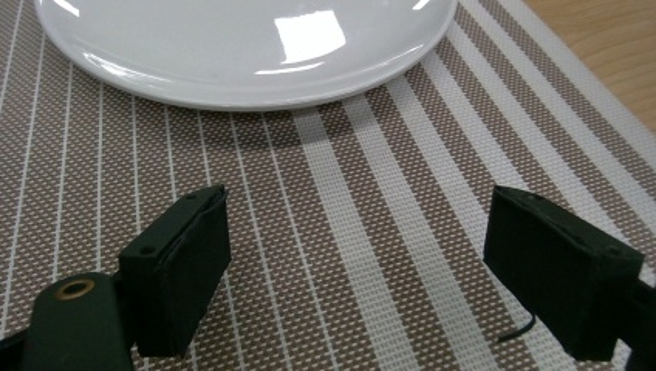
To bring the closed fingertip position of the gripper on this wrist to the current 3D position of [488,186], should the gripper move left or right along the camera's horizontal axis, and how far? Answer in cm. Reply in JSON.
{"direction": "right", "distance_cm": 5.3}

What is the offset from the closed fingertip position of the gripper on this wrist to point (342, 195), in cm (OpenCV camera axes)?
(-0.4, -0.4, 1.1)

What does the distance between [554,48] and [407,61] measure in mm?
96

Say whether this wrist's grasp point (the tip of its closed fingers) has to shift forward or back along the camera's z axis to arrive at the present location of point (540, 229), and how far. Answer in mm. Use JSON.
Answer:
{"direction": "back", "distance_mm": 43}

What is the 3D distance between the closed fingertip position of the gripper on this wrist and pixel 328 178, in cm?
2.0

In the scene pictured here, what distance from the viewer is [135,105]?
0.461 feet

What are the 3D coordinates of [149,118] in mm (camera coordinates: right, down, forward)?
(-73, -28, 138)

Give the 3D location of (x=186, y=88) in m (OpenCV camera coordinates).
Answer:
(-0.052, -0.035, 0.123)

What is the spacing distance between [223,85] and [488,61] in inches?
5.05

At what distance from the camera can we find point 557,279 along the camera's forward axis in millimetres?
66

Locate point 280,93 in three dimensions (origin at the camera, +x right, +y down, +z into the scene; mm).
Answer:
(-17, -34, 125)

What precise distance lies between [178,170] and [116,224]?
0.028 m

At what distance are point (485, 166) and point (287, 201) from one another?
0.080 metres

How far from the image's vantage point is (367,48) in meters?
0.160

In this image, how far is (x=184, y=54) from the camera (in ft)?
0.491

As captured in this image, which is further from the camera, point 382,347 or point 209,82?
point 209,82

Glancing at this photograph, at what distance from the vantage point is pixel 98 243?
11.1cm

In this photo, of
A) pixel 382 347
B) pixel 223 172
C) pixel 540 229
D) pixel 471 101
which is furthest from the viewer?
pixel 471 101

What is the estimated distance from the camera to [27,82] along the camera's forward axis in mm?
144

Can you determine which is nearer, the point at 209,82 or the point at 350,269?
the point at 350,269

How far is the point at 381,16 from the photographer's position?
17.4 centimetres

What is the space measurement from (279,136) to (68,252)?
82 millimetres

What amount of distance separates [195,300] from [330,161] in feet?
0.247

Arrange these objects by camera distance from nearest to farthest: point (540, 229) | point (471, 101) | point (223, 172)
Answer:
point (540, 229) < point (223, 172) < point (471, 101)

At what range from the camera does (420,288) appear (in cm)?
10.9

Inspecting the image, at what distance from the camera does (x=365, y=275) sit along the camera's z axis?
0.361 feet
